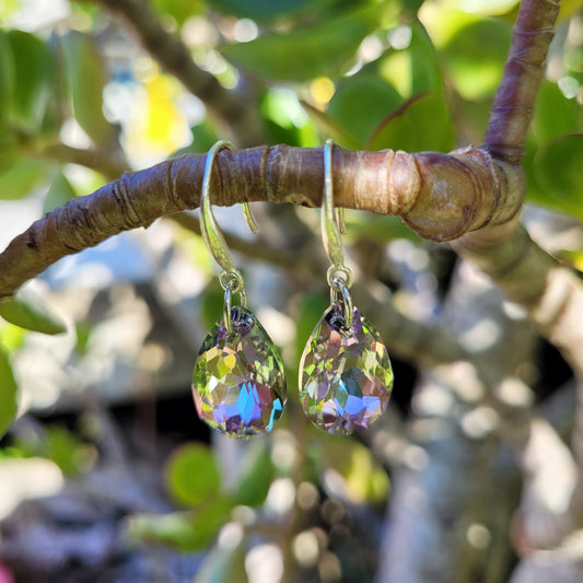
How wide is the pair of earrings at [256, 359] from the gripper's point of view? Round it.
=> 3 cm
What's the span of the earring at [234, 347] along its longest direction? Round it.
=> 5 cm
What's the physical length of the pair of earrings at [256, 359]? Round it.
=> 5 cm
